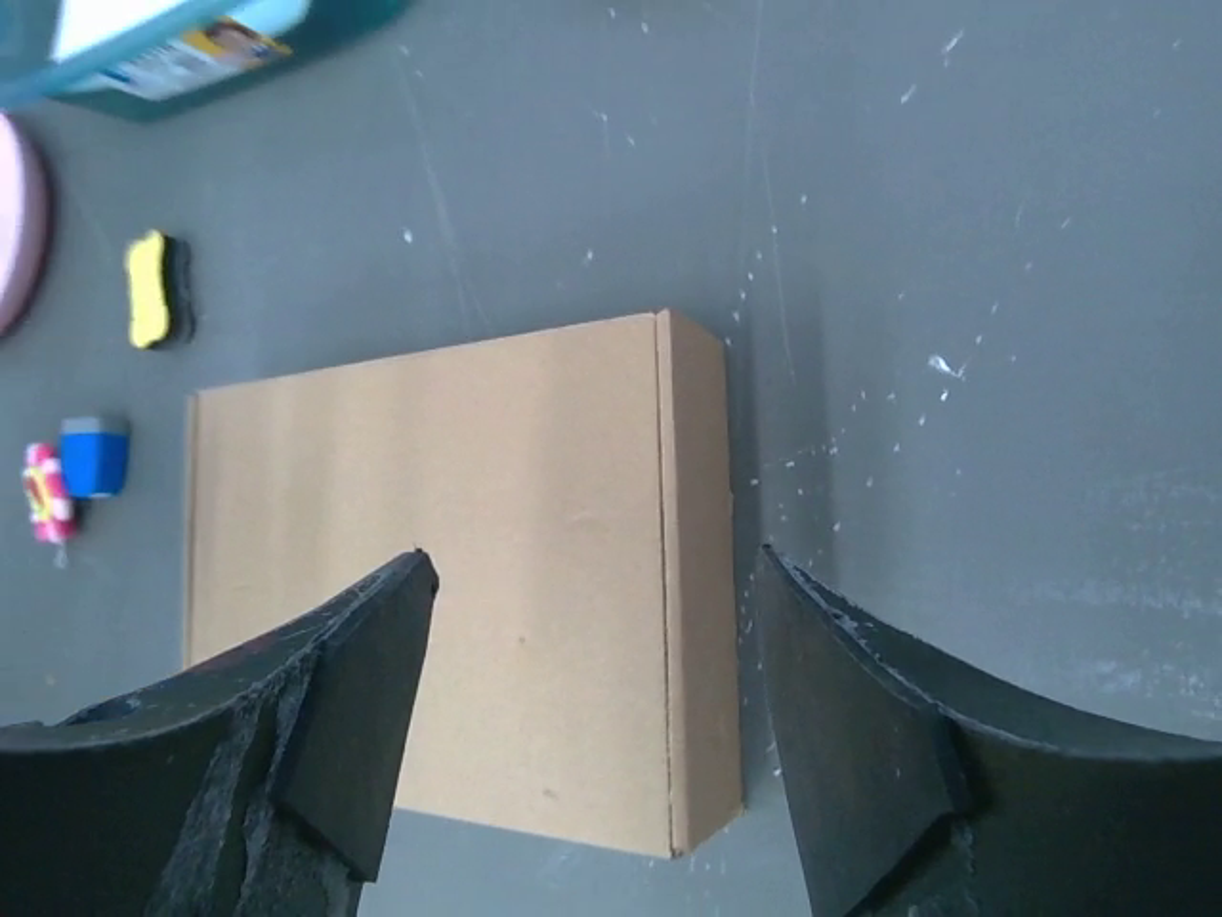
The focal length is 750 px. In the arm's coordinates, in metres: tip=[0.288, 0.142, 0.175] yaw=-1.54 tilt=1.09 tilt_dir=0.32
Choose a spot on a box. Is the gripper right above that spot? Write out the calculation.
Box: at (554, 463)
Spot straight below the gripper: (794, 568)
Offset right in the picture ~ -0.069 m
Offset up in the picture ~ 0.036 m
Picture right, in the arm's axes = (cos(yaw), sin(yaw)) = (cos(-1.54), sin(-1.54)) = (0.031, -1.000)
Picture up, in the arm's axes = (-sin(yaw), cos(yaw)) = (1.000, 0.031)
Move = offset right * picture right + offset up * picture up = -0.069 * (0.031, -1.000) + 0.036 * (1.000, 0.031) = (0.034, 0.070) m
Goal = tip + move = (0.288, 0.142) + (0.034, 0.070) = (0.322, 0.212) m
Length of the move = sqrt(0.034**2 + 0.070**2) = 0.078 m
Lined up (within 0.02 m)? 0.078 >= 0.02, so no
